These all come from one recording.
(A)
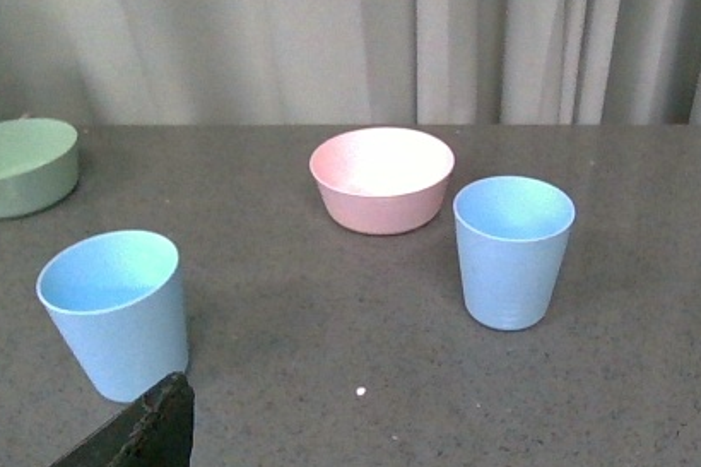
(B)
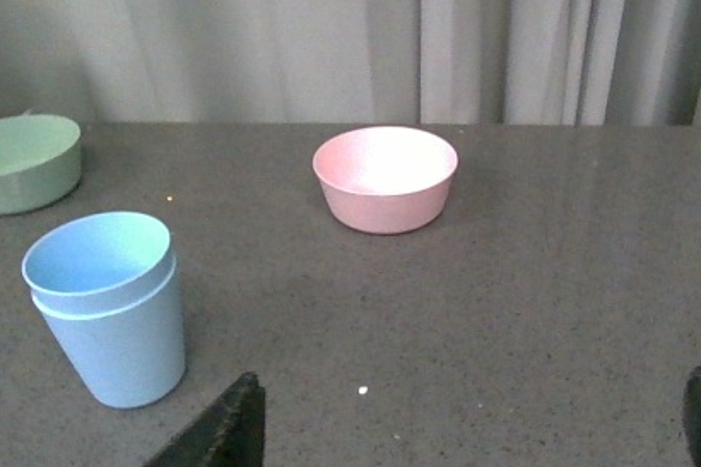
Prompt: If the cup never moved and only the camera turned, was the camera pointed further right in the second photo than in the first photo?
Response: Yes

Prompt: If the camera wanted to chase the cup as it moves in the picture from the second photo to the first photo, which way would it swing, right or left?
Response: Right

